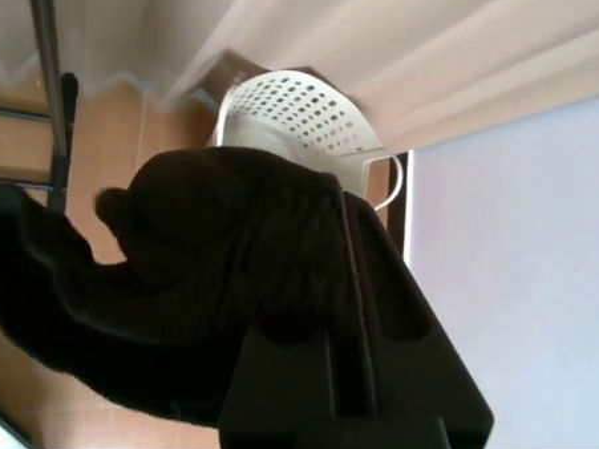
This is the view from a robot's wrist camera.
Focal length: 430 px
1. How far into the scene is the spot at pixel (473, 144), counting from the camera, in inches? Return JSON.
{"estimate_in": 46.0}
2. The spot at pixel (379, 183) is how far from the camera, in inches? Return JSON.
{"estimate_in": 56.7}
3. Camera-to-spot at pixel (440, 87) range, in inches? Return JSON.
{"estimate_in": 36.9}
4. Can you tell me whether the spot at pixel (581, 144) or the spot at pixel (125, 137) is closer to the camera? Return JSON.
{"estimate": "spot at pixel (581, 144)"}
